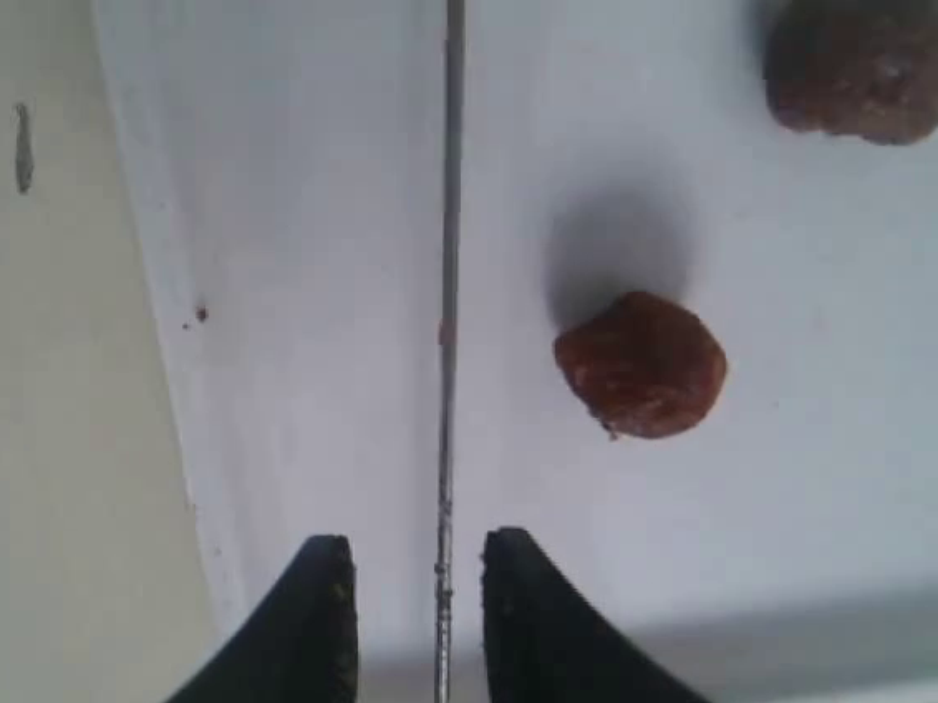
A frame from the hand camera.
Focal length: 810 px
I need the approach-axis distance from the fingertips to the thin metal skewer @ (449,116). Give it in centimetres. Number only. 3.6
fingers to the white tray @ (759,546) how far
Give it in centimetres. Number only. 7.7
